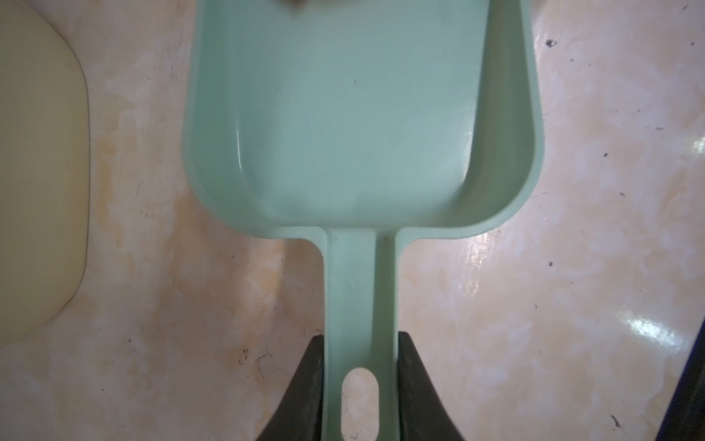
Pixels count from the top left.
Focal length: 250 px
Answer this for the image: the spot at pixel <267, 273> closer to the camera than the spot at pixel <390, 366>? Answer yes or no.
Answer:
No.
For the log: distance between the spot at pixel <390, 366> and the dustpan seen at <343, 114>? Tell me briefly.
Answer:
I'd say 10 cm.
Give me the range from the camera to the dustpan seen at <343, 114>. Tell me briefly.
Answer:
12 cm.
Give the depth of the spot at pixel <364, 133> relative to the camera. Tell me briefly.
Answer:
I'd estimate 12 cm.
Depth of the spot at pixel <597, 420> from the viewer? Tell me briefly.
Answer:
The camera is 14 cm from the spot at pixel <597, 420>.
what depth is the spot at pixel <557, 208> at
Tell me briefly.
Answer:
13 cm or so.
